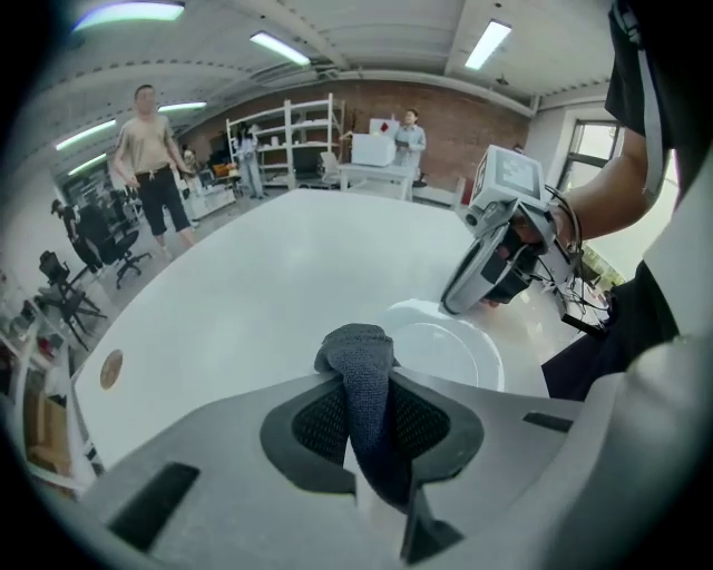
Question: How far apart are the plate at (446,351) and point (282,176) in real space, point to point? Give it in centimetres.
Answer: 516.1 cm

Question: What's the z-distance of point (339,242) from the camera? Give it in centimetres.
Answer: 31.9 cm

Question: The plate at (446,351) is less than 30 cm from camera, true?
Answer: Yes

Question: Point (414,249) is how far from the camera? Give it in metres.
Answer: 0.325 m

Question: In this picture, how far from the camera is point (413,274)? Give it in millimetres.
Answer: 266 mm

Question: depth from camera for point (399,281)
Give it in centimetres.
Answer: 25.2 cm

